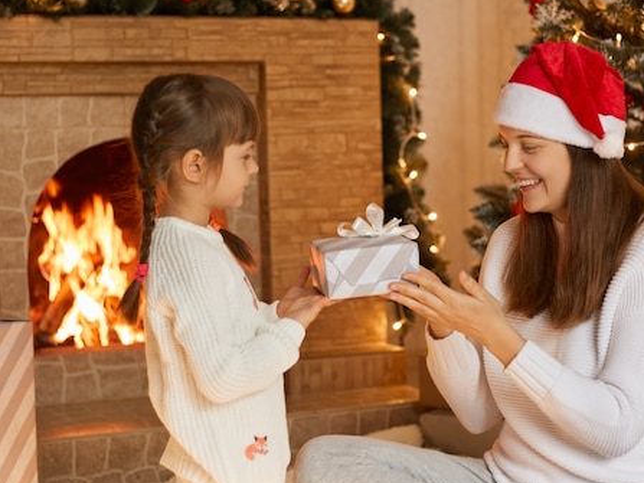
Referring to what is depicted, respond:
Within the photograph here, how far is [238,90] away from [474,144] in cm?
300

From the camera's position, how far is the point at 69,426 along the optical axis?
3.65m

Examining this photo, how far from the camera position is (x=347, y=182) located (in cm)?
414

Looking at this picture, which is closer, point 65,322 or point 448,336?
point 448,336

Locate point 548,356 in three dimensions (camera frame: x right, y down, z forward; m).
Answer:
(0.36, 0.18, 1.97)

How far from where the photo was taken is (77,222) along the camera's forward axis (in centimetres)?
420

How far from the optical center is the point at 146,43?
12.8 ft

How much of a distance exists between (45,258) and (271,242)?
0.75 meters

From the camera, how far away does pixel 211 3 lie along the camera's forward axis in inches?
155

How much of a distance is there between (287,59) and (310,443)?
2017 mm

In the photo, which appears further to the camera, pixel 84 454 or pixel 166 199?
pixel 84 454

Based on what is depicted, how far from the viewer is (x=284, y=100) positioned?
407cm

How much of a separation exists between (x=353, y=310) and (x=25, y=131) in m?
1.20

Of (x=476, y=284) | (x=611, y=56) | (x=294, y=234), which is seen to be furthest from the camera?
(x=294, y=234)

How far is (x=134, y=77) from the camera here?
400cm

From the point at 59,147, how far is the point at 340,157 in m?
0.90

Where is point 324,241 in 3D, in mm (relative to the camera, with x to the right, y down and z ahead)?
(5, 0, 2128)

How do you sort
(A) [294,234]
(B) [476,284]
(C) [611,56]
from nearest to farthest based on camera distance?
(B) [476,284], (C) [611,56], (A) [294,234]

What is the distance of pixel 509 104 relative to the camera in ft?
7.26

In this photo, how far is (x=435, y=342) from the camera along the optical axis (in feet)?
7.40

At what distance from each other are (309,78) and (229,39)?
29 centimetres

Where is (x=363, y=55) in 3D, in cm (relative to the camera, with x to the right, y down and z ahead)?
(14, -61, 415)

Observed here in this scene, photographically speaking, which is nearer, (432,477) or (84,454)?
(432,477)
